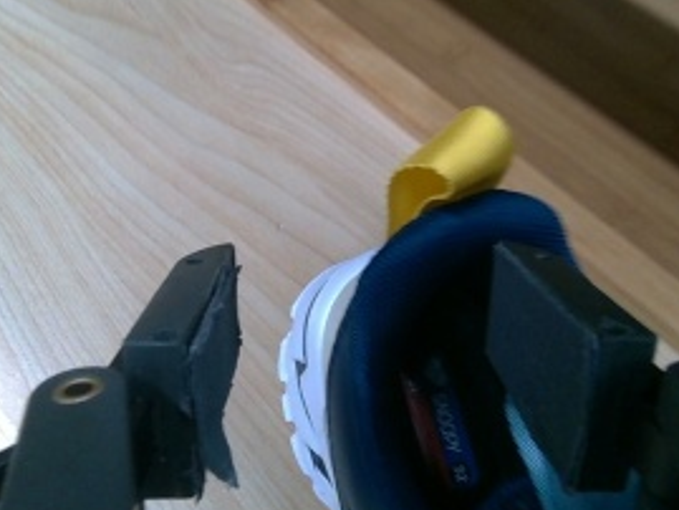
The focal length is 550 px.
<question>what is distance of the spot at (66, 359) to the camera
Answer in cm.</question>
<answer>It's about 18.9 cm away.</answer>
<question>the spot at (473, 26) or the spot at (602, 475) nearer to camera</question>
<answer>The spot at (602, 475) is closer.</answer>
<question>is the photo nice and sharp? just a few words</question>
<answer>no, a bit soft and grainy</answer>
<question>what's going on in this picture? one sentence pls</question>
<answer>a robot gripper's dark jaws are open on either side of the edge of a dark blue shoe with a white sole and a yellow pull tab, on a light wood surface.</answer>
<question>Distance of the spot at (344, 329) from the lens in cm?</question>
<answer>The spot at (344, 329) sits about 10.3 cm away.</answer>
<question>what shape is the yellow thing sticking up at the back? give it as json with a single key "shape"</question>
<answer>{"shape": "curled loop"}</answer>
<question>What is the depth value of the dark blue collar at (442, 256) in cm?</question>
<answer>It's about 10.3 cm away.</answer>
